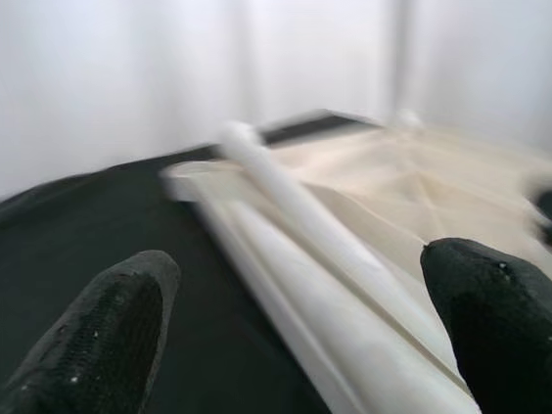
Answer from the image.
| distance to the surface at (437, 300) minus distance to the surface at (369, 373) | -10 centimetres |
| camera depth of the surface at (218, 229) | 37 centimetres |
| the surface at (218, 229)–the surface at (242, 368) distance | 15 centimetres |
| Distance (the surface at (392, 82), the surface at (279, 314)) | 73 centimetres |
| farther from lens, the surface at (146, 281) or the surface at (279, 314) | the surface at (279, 314) |
